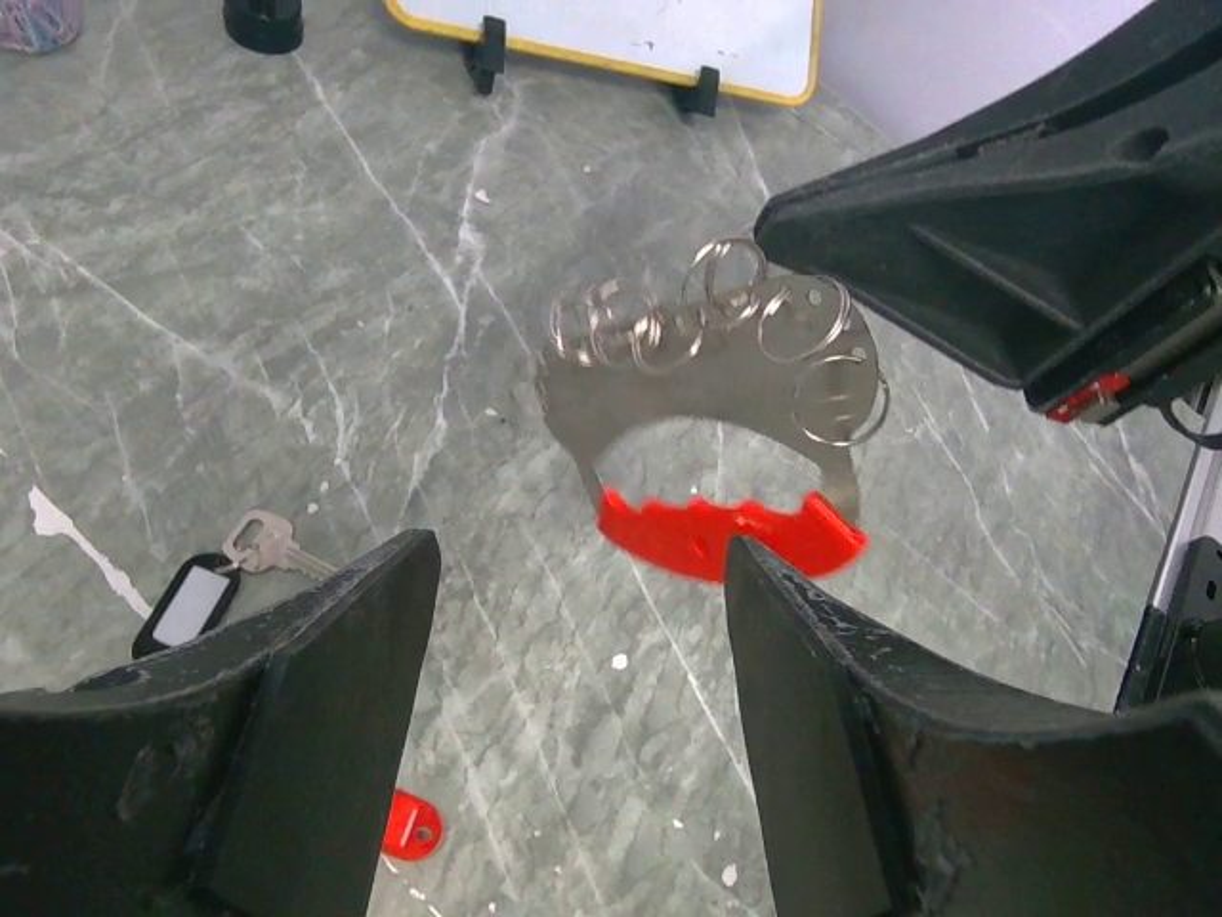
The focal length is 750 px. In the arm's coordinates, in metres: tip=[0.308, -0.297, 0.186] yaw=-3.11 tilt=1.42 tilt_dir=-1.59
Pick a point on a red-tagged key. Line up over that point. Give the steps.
Red-tagged key: at (413, 826)
Going straight down, the gripper lands at: (473, 726)
Gap right in the picture ≈ -0.018 m
Gap up in the picture ≈ -0.036 m
Picture right, in the arm's axes = (cos(yaw), sin(yaw)) = (cos(-3.11), sin(-3.11)) = (-1.000, -0.032)
Picture up, in the arm's axes = (-sin(yaw), cos(yaw)) = (0.032, -1.000)
Move = gap right × picture right + gap up × picture up = -0.018 × (-1.000, -0.032) + (-0.036) × (0.032, -1.000) = (0.017, 0.037) m
Target = tip + move = (0.308, -0.297) + (0.017, 0.037) = (0.325, -0.260) m
Distance to move = √(0.017² + 0.037²) = 0.041 m
Lined up already (within 0.02 m)? 0.041 ≥ 0.02, so no
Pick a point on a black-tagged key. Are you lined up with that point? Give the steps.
Black-tagged key: at (197, 597)
Going straight down, the gripper lands at: (473, 726)
Gap right in the picture ≈ -0.108 m
Gap up in the picture ≈ 0.037 m
Picture right, in the arm's axes = (cos(yaw), sin(yaw)) = (cos(-3.11), sin(-3.11)) = (-1.000, -0.032)
Picture up, in the arm's axes = (-sin(yaw), cos(yaw)) = (0.032, -1.000)
Move = gap right × picture right + gap up × picture up = -0.108 × (-1.000, -0.032) + 0.037 × (0.032, -1.000) = (0.109, -0.034) m
Target = tip + move = (0.308, -0.297) + (0.109, -0.034) = (0.417, -0.331) m
Distance to move = √(0.109² + (-0.034)²) = 0.114 m
Lined up (within 0.02 m)? 0.114 ≥ 0.02, so no
